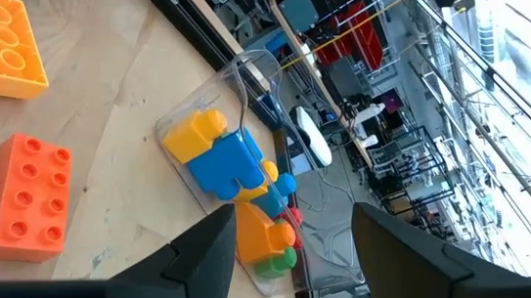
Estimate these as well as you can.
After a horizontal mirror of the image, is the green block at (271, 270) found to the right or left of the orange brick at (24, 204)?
left

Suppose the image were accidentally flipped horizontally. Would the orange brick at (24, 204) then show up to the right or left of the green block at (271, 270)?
right

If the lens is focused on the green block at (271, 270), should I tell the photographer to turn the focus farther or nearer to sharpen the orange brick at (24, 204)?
nearer

